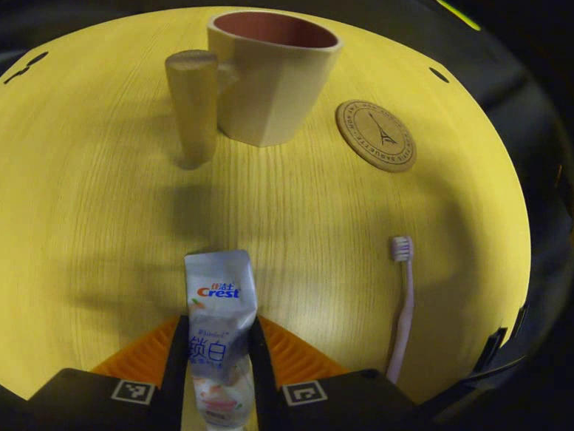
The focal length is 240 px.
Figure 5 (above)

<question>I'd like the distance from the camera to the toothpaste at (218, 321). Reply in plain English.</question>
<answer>It's 11.8 centimeters away.</answer>
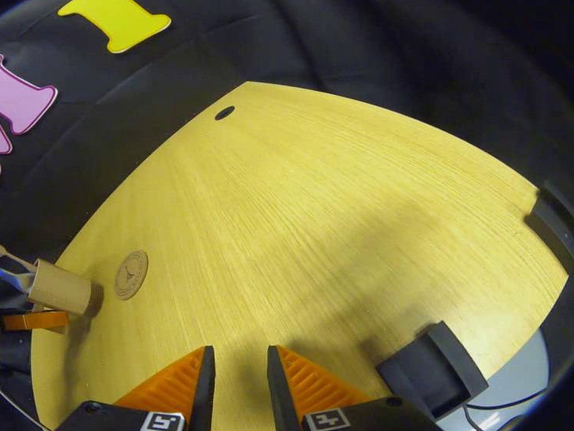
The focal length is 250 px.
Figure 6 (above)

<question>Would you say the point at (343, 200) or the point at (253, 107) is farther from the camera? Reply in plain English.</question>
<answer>The point at (253, 107) sits farther back.</answer>
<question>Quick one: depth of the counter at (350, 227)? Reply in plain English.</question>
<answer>It's about 20.6 centimeters away.</answer>
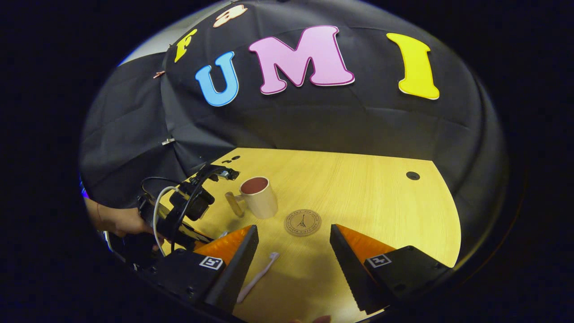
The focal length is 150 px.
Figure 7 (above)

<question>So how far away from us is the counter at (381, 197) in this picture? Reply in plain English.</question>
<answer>Its depth is about 31.5 centimeters.</answer>
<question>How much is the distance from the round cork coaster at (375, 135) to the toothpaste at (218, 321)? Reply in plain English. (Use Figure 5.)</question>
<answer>~22.3 centimeters</answer>
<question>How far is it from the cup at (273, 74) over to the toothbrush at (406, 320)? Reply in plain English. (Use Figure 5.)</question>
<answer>I get 22.1 centimeters.</answer>
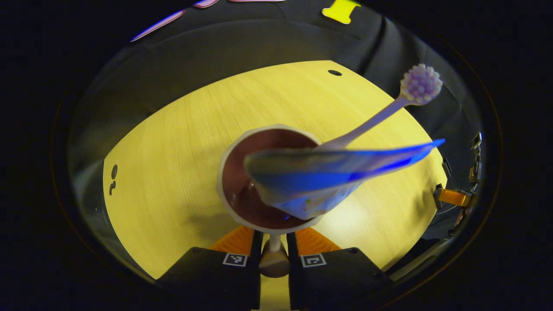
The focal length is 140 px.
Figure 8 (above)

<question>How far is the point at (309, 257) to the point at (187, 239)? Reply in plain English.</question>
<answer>Best guess: 21.9 centimeters.</answer>
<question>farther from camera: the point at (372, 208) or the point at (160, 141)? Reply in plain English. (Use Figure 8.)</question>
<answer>It would be the point at (160, 141).</answer>
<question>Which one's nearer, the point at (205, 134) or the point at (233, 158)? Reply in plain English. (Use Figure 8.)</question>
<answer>The nearer one is the point at (233, 158).</answer>
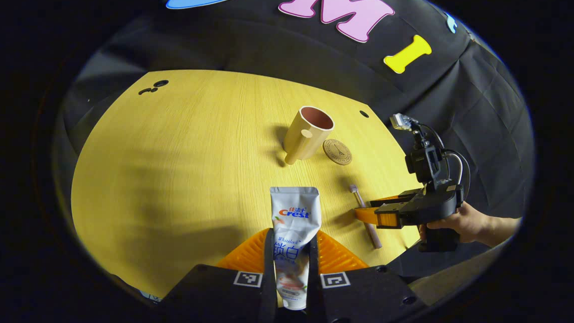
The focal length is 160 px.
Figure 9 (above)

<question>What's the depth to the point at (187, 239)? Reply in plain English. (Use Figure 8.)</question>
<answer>The depth is 16.3 centimeters.</answer>
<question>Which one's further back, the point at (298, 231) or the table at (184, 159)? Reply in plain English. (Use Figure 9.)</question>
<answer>The table at (184, 159) is deeper.</answer>
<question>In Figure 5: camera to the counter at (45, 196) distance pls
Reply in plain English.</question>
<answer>12.1 centimeters from the camera.</answer>
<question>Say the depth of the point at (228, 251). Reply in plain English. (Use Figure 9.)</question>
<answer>19.4 centimeters from the camera.</answer>
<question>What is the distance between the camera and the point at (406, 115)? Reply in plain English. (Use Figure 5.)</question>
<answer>It's roughly 24.3 centimeters from the lens.</answer>
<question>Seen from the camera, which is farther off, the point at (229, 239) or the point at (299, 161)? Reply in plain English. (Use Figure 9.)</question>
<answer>The point at (299, 161) is deeper.</answer>
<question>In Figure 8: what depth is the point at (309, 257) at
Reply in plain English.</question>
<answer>About 6.3 centimeters.</answer>
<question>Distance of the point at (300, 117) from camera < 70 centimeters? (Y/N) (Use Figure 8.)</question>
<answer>Y</answer>
